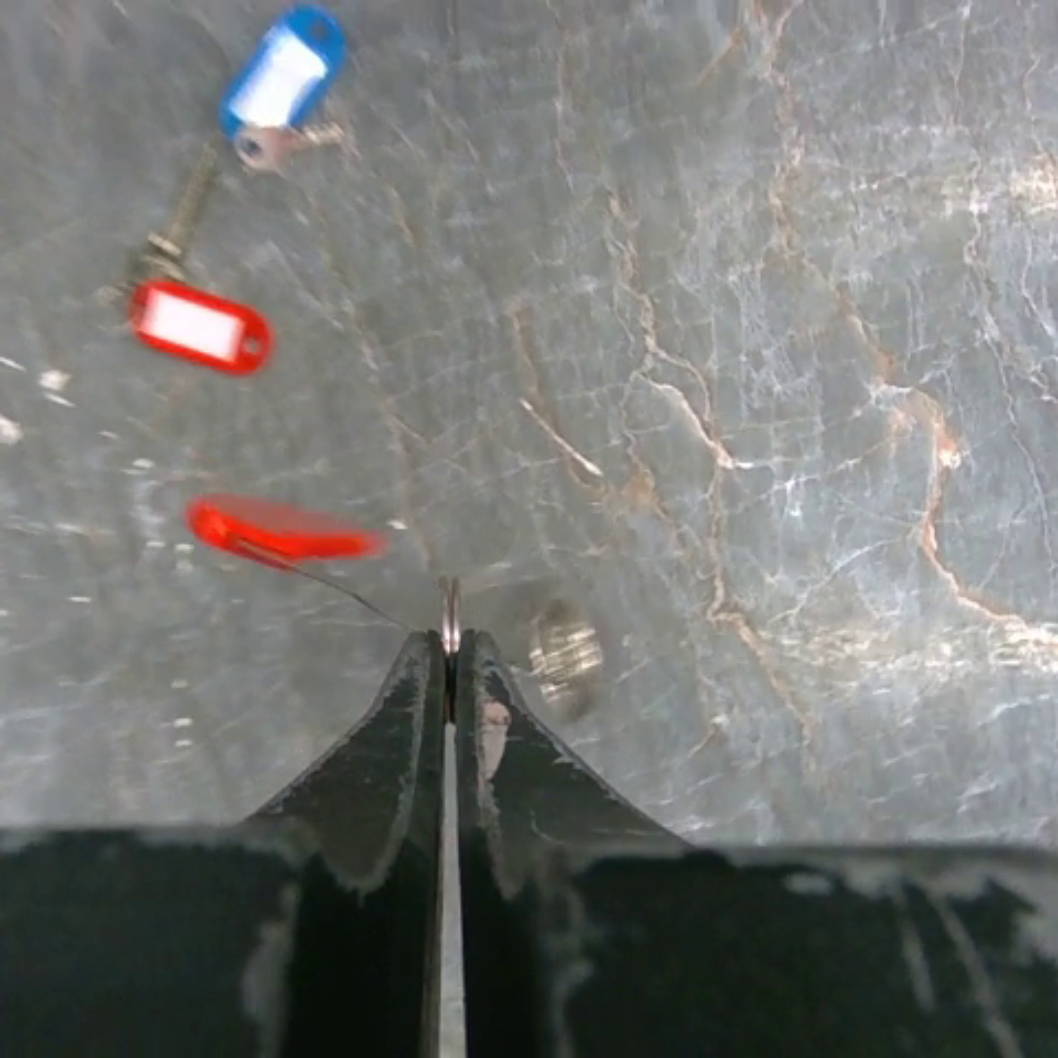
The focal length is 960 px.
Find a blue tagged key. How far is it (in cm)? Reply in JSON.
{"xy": [283, 71], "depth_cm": 29.2}
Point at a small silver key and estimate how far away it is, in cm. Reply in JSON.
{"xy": [565, 651], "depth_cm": 30.7}
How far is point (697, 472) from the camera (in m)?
0.29
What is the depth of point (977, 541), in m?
0.28
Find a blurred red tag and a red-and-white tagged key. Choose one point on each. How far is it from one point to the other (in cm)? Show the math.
Blurred red tag: pixel (283, 532), depth ≈ 31.6 cm
Red-and-white tagged key: pixel (199, 327), depth ≈ 30.8 cm
Gap across the image ≈ 7.1 cm
Depth gap = 31.6 − 30.8 = 0.8 cm
Total distance = √(gap across the image² + depth gap²) = √(7.1² + 0.8²) = 7.1 cm
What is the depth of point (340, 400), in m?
0.31
